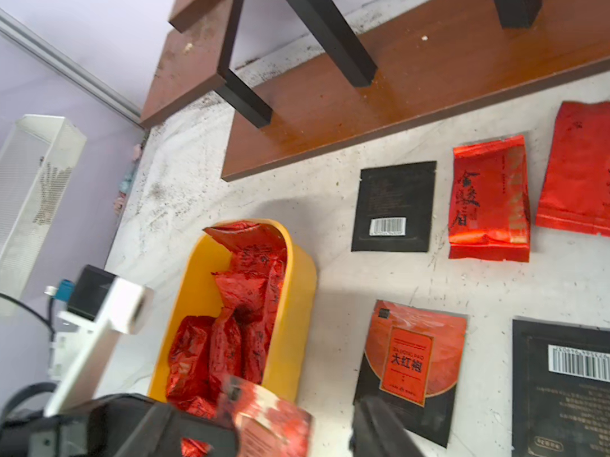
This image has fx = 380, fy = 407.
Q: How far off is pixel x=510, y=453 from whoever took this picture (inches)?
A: 10.9 inches
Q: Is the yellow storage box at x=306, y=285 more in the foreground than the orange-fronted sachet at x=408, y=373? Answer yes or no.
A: no
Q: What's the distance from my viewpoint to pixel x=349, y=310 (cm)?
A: 38.1 centimetres
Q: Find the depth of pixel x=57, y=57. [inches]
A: 28.1 inches
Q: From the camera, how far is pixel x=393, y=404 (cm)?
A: 32.5 centimetres
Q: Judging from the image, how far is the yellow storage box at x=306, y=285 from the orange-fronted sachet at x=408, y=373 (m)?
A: 0.117 metres
